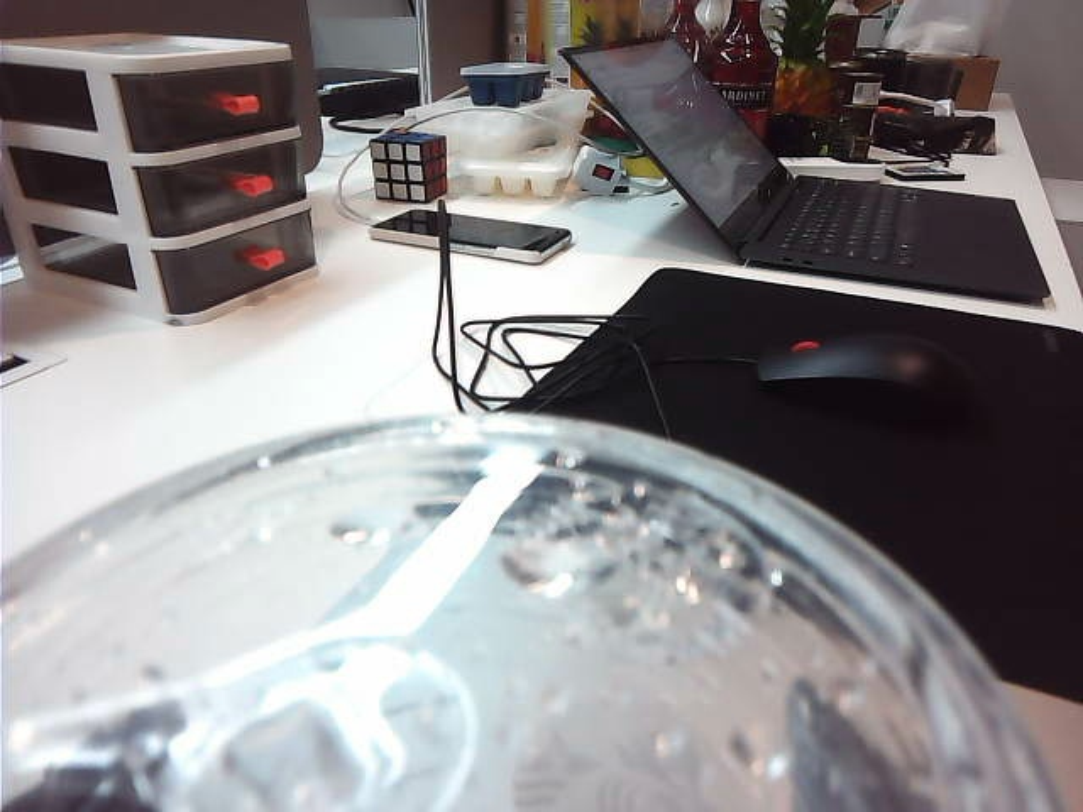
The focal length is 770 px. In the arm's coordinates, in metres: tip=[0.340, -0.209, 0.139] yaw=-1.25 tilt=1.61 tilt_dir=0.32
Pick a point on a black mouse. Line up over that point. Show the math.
Black mouse: at (863, 362)
Where the gripper would land: below the picture
Offset right in the picture ≈ 0.160 m
Offset up in the picture ≈ 0.296 m
Picture right, in the arm's axes = (cos(yaw), sin(yaw)) = (cos(-1.25), sin(-1.25)) = (0.315, -0.949)
Picture up, in the arm's axes = (-sin(yaw), cos(yaw)) = (0.949, 0.315)
Move = offset right × picture right + offset up × picture up = 0.160 × (0.315, -0.949) + 0.296 × (0.949, 0.315) = (0.331, -0.059) m
Target = tip + move = (0.340, -0.209) + (0.331, -0.059) = (0.671, -0.268) m
Distance to move = √(0.331² + (-0.059)²) = 0.336 m
Lined up to begin with (within 0.02 m)? 0.336 ≥ 0.02, so no
